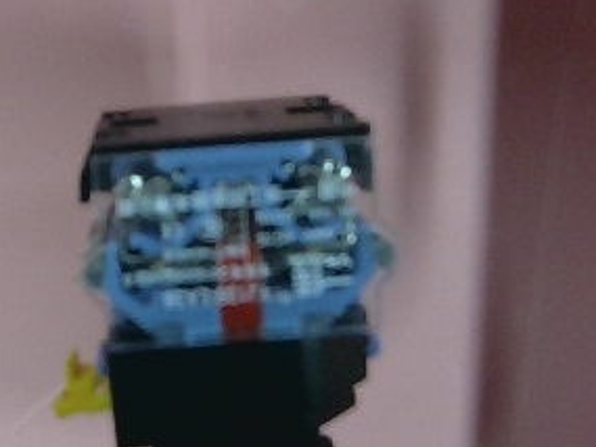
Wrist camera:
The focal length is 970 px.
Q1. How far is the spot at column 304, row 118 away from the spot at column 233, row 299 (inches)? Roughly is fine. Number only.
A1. 1

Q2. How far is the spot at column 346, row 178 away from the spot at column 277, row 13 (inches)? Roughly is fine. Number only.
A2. 2

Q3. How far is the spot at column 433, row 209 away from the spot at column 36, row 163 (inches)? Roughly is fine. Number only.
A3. 3

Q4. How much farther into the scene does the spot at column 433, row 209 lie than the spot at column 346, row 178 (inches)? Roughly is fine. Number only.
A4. 2

